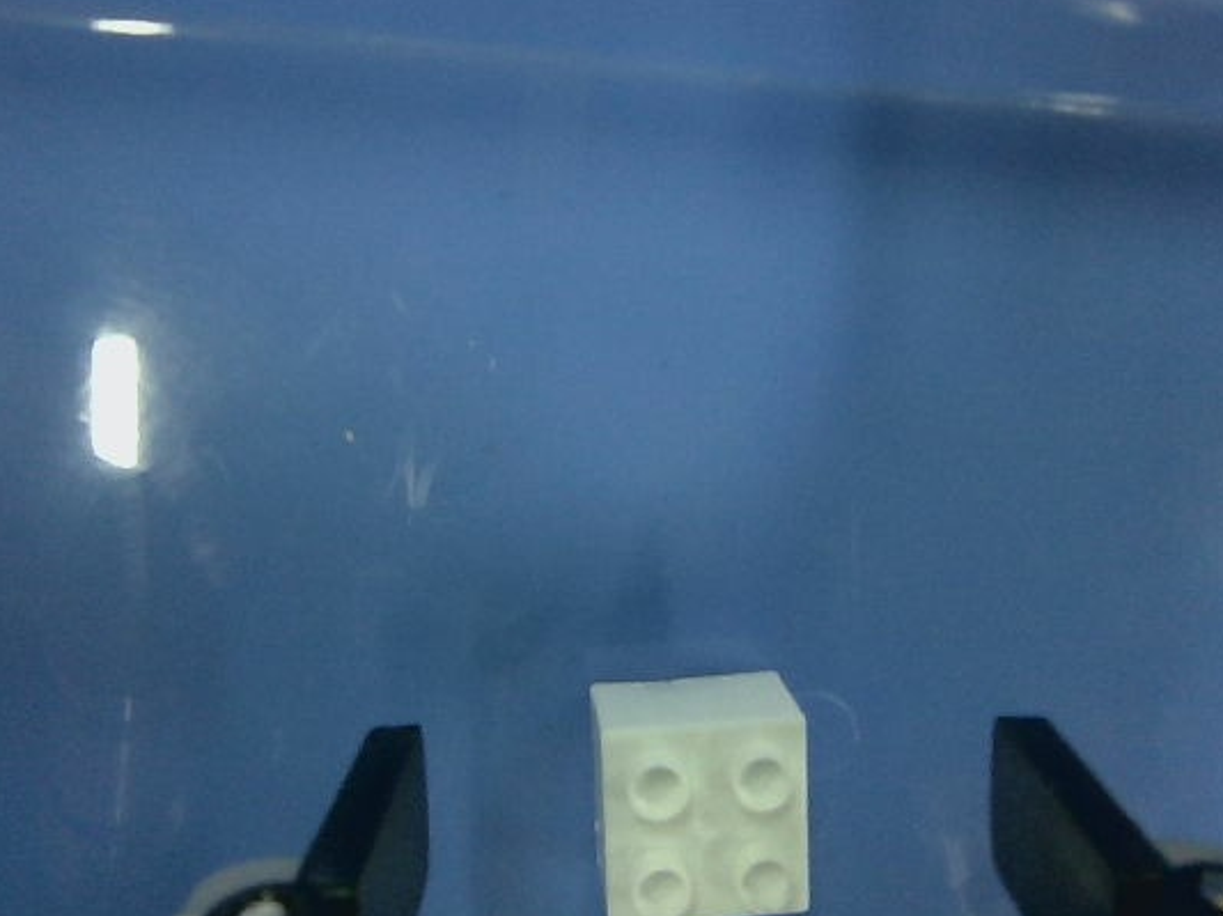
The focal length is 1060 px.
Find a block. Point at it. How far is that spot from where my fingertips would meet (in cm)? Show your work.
Where the fingertips would meet: pixel (701, 758), depth ≈ 16.0 cm
Block: pixel (700, 756), depth ≈ 16.3 cm
Forward = object depth - fingertip depth = 16.3 - 16.0 = 0.3 cm
Right of the fingertips ≈ 0.0 cm
Down from the fingertips ≈ 0.1 cm
Distance = √(forward² + right² + down²) = √(0.3² + 0.0² + 0.1²) = 0.3 cm
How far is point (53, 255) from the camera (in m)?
0.164
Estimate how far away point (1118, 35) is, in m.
0.163
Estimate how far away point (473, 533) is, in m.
0.176
